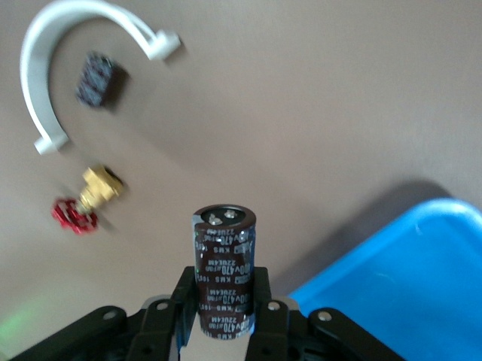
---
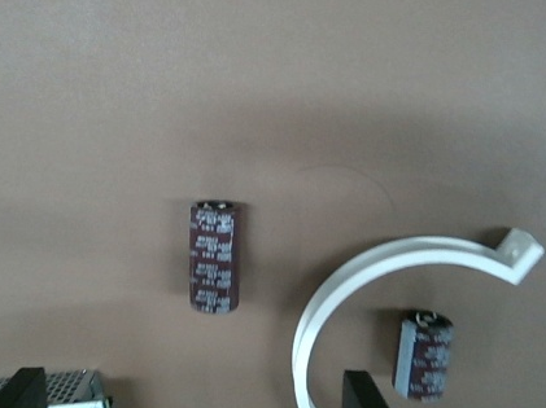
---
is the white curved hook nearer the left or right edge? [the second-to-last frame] left
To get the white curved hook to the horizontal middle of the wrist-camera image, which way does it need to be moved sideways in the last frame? left
